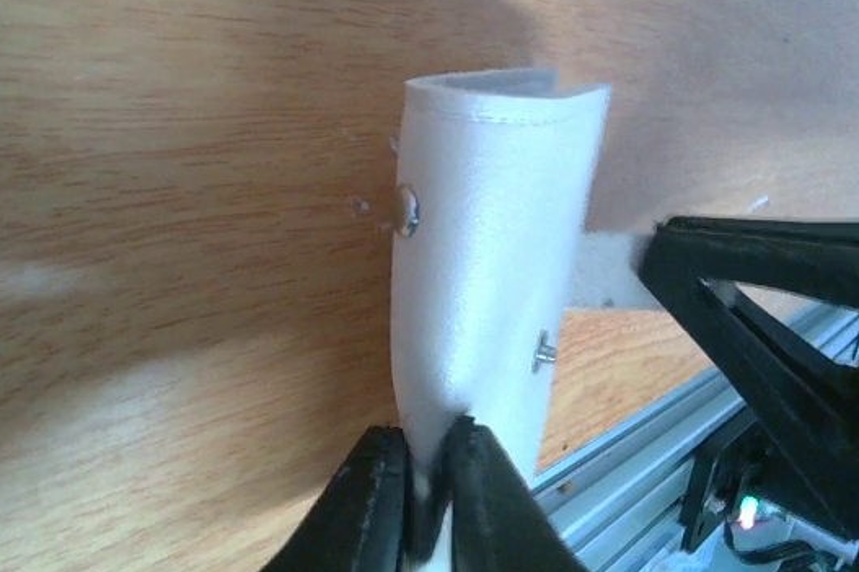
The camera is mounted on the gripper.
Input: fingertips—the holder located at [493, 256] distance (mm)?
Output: ~35 mm
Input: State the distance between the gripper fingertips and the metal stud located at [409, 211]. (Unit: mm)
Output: ~39 mm
